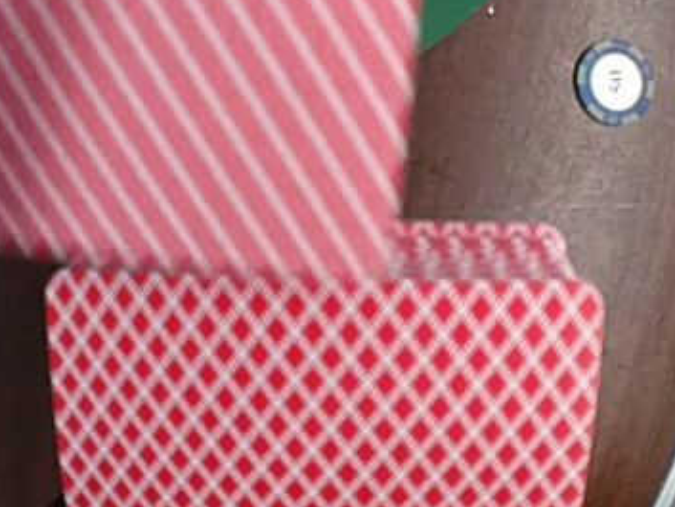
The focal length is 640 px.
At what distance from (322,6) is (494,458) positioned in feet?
0.161

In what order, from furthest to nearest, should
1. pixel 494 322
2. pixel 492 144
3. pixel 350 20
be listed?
pixel 492 144
pixel 494 322
pixel 350 20

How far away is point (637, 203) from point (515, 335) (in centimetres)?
25.2

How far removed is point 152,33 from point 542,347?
0.048 m

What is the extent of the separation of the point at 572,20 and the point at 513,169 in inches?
2.94

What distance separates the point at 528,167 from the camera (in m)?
0.279

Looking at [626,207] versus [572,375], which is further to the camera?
[626,207]

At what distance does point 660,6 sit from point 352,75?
0.288 metres

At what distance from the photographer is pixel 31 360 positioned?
298mm

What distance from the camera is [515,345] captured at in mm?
64

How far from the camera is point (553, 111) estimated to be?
0.902 feet

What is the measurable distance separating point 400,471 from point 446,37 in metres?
0.239

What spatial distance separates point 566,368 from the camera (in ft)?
0.212

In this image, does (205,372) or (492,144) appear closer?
(205,372)

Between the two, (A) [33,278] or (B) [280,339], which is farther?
(A) [33,278]

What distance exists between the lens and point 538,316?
0.210ft

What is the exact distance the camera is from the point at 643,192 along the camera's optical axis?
281mm

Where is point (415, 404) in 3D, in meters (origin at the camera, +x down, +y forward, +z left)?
(0.016, 0.065, -0.008)

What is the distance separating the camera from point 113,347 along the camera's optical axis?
0.220 feet

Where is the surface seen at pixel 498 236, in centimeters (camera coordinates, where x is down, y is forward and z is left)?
(-0.2, 7.6, -1.9)

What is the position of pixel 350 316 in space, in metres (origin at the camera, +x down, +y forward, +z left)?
(0.006, 0.064, -0.001)

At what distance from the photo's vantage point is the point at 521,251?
0.072m

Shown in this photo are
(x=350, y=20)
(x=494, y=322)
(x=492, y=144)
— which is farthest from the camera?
(x=492, y=144)
